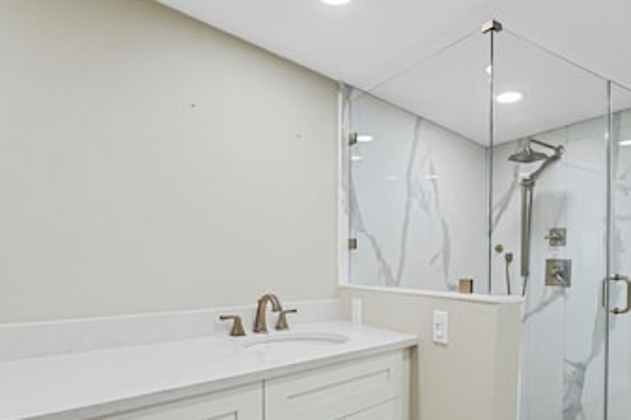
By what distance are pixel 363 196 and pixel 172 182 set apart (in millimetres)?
1016

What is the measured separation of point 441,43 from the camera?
6.12 ft

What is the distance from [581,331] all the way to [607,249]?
55cm

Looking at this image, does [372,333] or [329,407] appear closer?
[329,407]

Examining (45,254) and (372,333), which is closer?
(45,254)

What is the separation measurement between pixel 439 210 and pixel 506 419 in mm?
1385

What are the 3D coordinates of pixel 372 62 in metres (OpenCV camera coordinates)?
(0.30, -0.69, 2.06)

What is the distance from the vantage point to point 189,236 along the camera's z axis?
5.74ft

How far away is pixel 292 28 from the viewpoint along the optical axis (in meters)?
1.85

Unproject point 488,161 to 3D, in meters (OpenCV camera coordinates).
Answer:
(0.93, -0.24, 2.09)

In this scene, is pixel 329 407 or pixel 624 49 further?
pixel 624 49

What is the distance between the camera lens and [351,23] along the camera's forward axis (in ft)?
5.80

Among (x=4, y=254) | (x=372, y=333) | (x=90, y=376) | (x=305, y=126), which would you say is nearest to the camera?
(x=90, y=376)

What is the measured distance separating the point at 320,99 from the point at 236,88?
0.48 m

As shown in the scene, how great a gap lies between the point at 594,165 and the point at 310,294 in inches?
74.2

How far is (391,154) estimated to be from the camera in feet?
7.96

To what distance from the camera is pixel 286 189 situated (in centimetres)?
206

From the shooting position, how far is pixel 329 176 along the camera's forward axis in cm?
221

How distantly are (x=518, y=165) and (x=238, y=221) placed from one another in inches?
64.9

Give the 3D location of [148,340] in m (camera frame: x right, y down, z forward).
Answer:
(-0.62, 0.52, 1.57)

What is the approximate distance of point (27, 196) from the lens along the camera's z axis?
144 cm

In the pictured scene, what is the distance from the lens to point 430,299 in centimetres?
154

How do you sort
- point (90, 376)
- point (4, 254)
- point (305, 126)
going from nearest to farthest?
1. point (90, 376)
2. point (4, 254)
3. point (305, 126)
